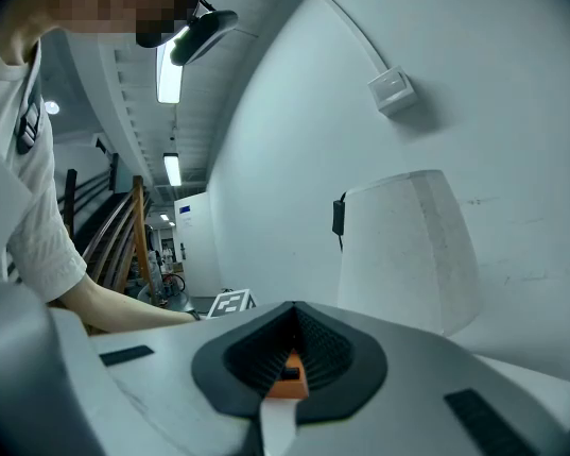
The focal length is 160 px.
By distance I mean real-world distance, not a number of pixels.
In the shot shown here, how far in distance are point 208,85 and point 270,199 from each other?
148.8cm

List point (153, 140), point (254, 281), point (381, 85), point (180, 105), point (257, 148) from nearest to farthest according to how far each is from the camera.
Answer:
point (381, 85)
point (257, 148)
point (254, 281)
point (180, 105)
point (153, 140)

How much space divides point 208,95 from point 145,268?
2515 mm

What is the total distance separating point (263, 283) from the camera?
1.03 metres

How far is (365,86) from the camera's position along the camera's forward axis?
0.31 metres

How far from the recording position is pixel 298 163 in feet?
1.93

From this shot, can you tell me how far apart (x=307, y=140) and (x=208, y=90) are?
1.57 metres

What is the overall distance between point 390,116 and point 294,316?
16.93 inches

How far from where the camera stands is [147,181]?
242.2cm

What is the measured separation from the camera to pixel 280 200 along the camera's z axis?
729mm

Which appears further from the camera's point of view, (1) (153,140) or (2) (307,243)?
(1) (153,140)

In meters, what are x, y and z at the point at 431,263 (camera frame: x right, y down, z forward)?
(0.137, 0.034, 0.117)

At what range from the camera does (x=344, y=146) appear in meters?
0.41

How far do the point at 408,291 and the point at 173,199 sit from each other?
4441 mm

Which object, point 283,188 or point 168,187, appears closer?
point 283,188

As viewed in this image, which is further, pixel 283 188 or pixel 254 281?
pixel 254 281

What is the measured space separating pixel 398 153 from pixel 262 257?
0.87 meters

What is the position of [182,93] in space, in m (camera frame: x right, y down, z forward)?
(-1.068, -1.356, 1.186)

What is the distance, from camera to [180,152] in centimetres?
222.2

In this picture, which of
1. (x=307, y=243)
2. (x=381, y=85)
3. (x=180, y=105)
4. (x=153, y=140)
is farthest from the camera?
(x=153, y=140)

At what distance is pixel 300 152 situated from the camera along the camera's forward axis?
568 mm

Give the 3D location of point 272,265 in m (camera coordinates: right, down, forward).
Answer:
(-0.072, 0.208, 0.888)

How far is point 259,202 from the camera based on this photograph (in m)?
0.93
